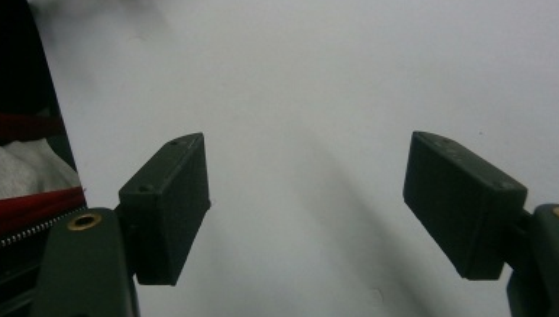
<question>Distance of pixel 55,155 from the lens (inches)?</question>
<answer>12.0 in.</answer>
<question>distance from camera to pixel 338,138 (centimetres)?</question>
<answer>The depth is 16.6 cm.</answer>
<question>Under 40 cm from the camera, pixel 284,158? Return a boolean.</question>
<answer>True</answer>
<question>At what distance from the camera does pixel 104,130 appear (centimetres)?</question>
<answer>22.1 cm.</answer>
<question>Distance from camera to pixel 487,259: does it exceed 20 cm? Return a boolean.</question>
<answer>False</answer>
